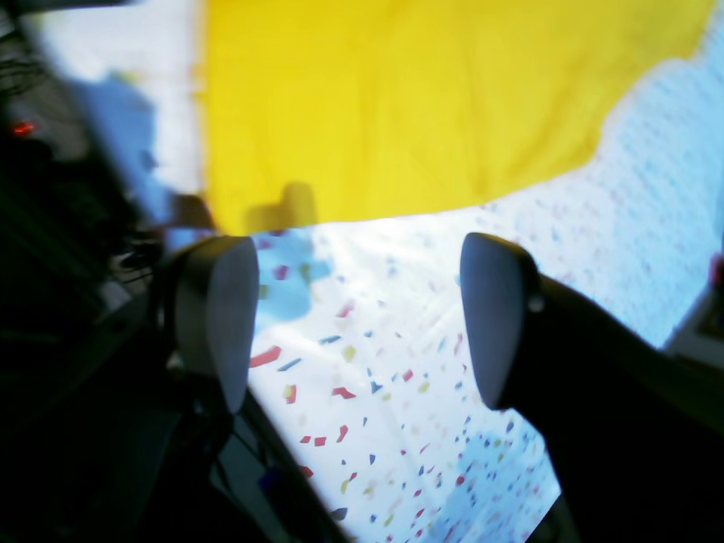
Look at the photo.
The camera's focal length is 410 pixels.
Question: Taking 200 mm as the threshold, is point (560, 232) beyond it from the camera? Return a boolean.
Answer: true

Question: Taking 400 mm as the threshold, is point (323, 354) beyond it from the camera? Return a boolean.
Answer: false

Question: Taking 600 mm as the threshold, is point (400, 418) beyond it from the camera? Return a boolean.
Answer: false

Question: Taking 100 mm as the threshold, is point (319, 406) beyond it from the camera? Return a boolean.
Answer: true

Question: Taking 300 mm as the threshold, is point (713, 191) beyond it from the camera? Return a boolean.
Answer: true

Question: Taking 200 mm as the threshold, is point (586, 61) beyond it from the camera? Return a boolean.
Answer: true

